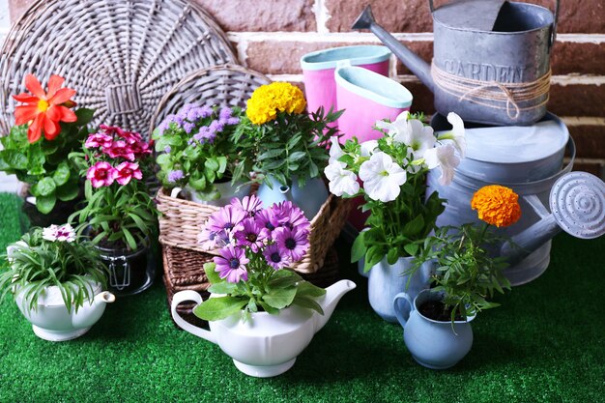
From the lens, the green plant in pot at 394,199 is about 150 cm away.
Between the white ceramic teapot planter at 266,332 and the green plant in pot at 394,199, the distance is 26 cm.
